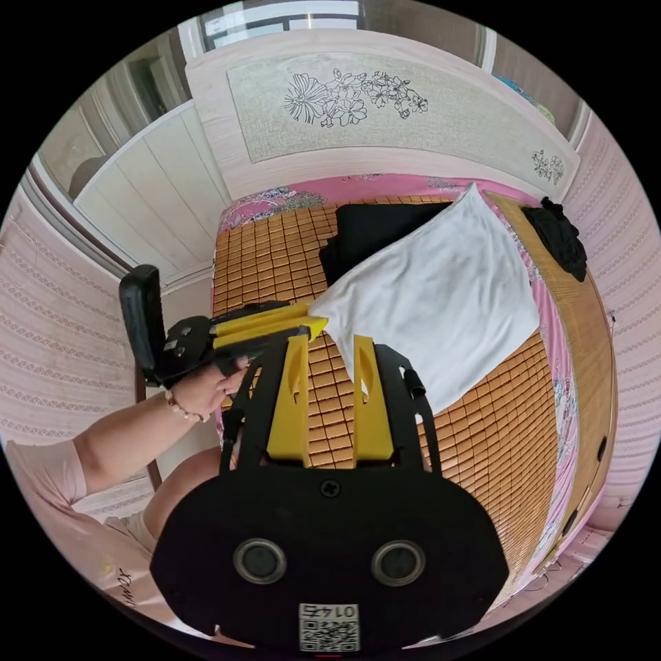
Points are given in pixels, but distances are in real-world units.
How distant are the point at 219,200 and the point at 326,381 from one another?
0.712m

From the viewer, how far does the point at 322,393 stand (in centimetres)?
27.4

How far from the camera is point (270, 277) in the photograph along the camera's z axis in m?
0.332

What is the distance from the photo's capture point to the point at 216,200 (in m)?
0.513

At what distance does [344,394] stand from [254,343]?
16.7 cm

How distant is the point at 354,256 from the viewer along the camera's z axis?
17.4cm

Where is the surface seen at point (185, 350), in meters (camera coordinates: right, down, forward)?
(-0.125, 0.011, 0.142)

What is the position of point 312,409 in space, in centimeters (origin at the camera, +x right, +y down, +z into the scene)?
(-2.3, 10.5, 27.0)

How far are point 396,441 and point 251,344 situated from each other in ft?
0.416

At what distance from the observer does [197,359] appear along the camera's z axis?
0.450 ft

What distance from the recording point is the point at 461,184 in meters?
0.401

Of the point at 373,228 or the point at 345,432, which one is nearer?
the point at 373,228

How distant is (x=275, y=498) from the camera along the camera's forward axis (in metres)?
0.041

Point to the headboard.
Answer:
(357,118)

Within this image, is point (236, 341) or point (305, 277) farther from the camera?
point (305, 277)

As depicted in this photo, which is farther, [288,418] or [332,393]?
[332,393]

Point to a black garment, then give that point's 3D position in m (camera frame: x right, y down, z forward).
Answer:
[379, 231], at (0.049, -0.102, 0.167)

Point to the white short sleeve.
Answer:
(441, 310)

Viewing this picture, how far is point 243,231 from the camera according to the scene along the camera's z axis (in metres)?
0.374

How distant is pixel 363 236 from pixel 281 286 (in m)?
0.193
